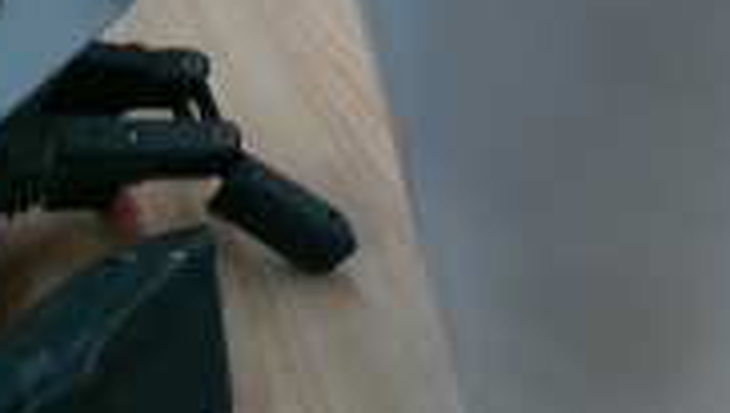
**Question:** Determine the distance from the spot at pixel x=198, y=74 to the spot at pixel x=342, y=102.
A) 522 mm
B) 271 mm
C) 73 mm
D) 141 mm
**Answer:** C) 73 mm

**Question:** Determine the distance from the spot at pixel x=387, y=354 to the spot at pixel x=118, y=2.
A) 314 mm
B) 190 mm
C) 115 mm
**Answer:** C) 115 mm

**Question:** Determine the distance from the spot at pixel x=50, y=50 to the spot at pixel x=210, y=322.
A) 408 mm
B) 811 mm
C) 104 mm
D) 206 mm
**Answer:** C) 104 mm

